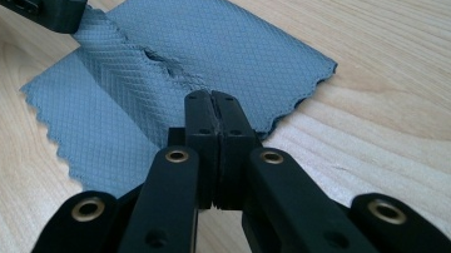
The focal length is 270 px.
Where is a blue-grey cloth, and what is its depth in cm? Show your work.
Pixel: (178, 43)
Edges: (48, 124), (280, 29)
Apparent span = √((280 - 48)² + (124 - 29)²) = 251 px
Actual span ≈ 13.2 cm
Depth = focal length · actual span / apparent span = 270 · 13.2 / 251 = 14.2 cm
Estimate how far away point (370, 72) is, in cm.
14.0
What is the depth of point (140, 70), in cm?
12.5
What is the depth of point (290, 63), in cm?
12.8
